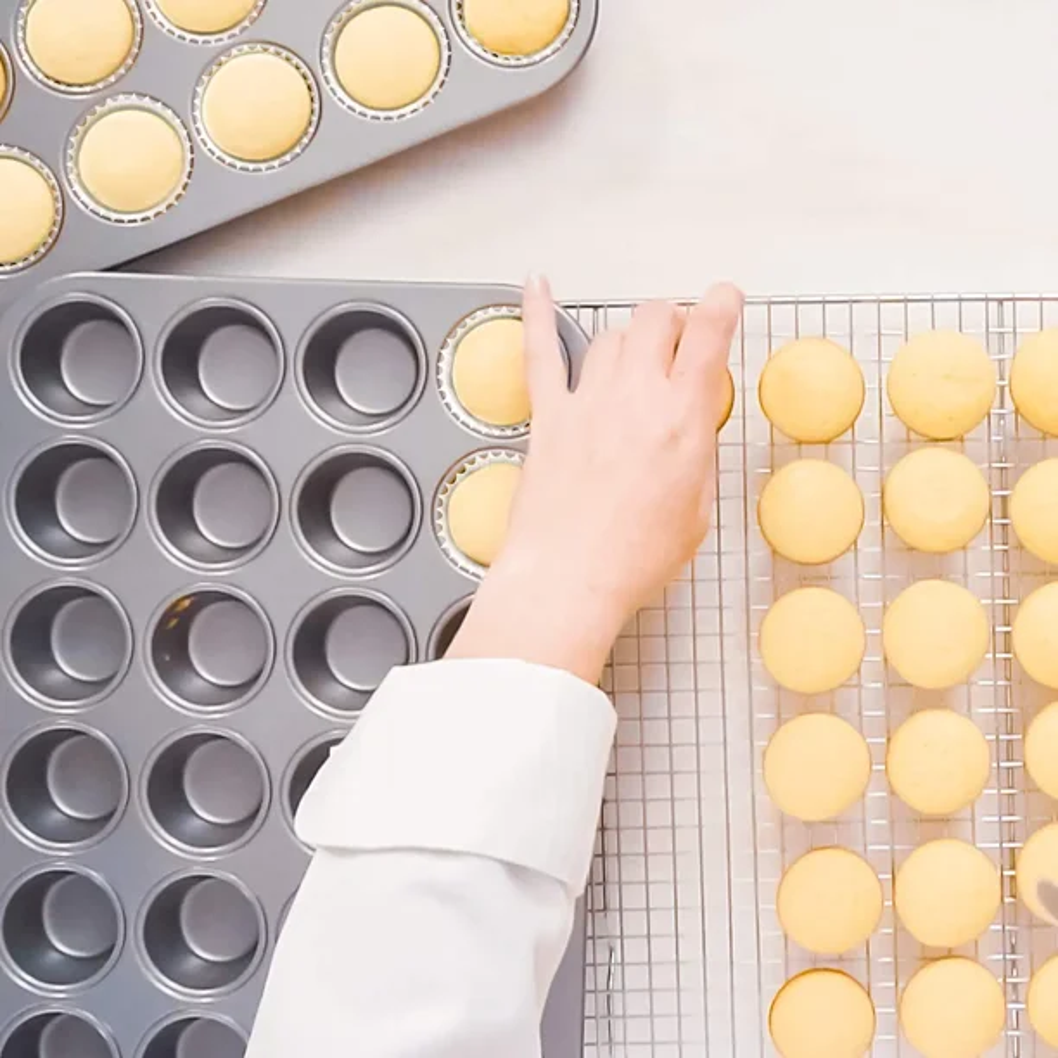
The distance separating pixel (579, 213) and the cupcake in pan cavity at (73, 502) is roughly 0.238 metres.
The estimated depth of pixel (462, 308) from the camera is 0.687 metres.
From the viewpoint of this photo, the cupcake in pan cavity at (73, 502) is 0.727 metres away.
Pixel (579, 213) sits 0.750 metres from the camera.
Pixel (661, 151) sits 0.749 metres from the camera.
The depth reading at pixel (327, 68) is 0.712 metres.
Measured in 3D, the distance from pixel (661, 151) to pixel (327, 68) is 0.141 metres.
